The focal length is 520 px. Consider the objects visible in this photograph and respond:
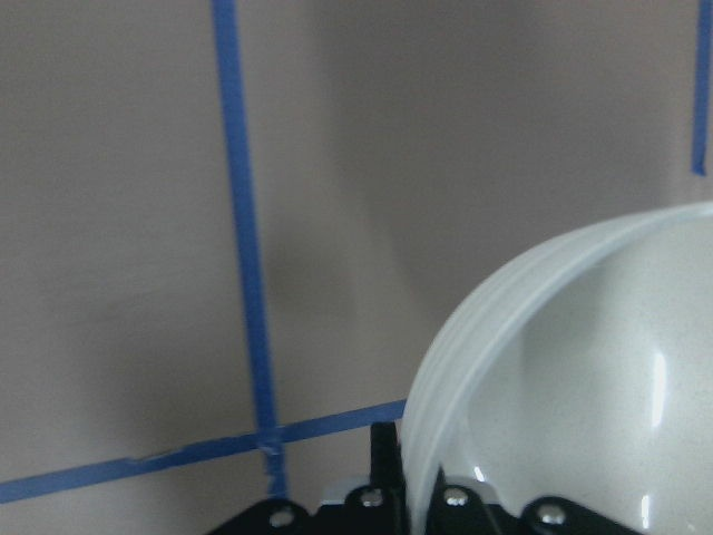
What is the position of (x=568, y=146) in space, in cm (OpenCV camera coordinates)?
(10.8, -6.3, 26.6)

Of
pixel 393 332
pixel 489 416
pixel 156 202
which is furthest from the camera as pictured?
pixel 393 332

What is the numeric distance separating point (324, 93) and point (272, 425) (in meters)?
0.162

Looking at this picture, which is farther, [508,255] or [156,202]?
[508,255]

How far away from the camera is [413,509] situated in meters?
0.117

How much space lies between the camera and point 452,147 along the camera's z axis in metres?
0.253

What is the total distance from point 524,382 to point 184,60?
7.64 inches

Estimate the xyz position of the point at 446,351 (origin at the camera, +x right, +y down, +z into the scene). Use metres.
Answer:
(0.023, 0.022, 0.138)

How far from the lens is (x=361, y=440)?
26.8 cm

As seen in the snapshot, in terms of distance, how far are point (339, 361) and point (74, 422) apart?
0.411 ft

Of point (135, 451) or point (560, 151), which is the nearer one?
point (135, 451)

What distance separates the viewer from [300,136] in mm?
237

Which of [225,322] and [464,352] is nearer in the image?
[464,352]

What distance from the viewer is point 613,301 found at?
0.200m

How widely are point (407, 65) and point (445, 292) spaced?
4.41 inches

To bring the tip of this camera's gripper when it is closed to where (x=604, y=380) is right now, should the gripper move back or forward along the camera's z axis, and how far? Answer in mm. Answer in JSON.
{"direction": "forward", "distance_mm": 44}

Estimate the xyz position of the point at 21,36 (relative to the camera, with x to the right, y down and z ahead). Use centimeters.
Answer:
(-13.7, -9.5, 20.8)

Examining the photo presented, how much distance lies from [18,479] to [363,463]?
0.533 feet

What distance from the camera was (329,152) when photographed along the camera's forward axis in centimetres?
24.1

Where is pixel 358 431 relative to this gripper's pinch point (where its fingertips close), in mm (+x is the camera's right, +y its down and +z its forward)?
(-13, 26, 107)

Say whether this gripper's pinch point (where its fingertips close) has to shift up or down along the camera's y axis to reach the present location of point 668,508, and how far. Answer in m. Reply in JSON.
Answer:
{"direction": "down", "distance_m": 0.033}

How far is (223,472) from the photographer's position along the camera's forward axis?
0.255 metres

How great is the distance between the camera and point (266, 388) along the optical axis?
0.253m

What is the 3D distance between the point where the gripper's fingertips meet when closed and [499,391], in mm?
56

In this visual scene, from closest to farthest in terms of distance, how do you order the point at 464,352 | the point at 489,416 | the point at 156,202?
1. the point at 464,352
2. the point at 489,416
3. the point at 156,202

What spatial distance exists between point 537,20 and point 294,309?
7.24 inches

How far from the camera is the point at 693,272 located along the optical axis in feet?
0.592
